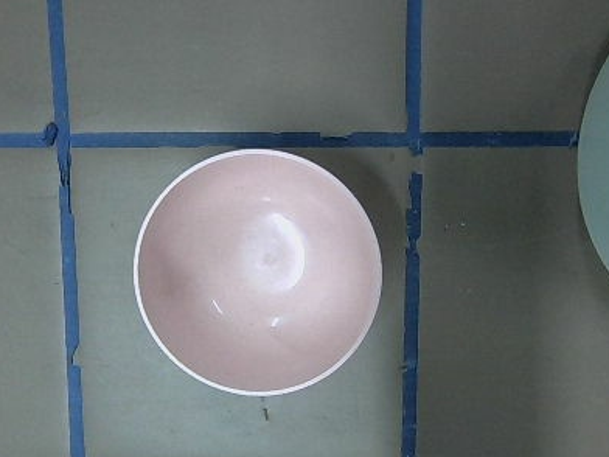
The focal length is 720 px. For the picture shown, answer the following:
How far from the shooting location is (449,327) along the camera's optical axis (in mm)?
491

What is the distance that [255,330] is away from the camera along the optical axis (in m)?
0.48

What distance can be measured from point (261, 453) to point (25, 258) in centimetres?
21.5

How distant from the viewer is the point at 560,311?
0.48m

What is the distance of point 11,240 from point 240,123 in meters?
0.18

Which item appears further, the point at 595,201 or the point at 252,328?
the point at 252,328

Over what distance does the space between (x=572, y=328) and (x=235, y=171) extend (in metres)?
0.25

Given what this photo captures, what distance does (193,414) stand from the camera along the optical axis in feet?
1.67

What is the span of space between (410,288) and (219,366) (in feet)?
0.46

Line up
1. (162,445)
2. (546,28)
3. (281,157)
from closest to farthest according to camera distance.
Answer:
(281,157), (546,28), (162,445)

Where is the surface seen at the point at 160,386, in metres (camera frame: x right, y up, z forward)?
(-0.102, -0.112, 0.507)

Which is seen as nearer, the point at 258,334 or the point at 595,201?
the point at 595,201

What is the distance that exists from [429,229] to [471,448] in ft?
0.52

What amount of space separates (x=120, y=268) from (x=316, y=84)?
184mm

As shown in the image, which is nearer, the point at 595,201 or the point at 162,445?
the point at 595,201

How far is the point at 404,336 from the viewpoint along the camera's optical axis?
19.43 inches

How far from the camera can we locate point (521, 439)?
0.50 metres

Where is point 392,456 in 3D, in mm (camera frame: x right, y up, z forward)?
(62, -162, 503)

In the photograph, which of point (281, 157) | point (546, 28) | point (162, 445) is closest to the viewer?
point (281, 157)

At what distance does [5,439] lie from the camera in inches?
20.40

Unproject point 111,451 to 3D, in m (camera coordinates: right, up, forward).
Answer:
(-0.140, -0.161, 0.515)

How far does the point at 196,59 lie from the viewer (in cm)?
48.2

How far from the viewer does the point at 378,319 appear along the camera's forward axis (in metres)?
0.49
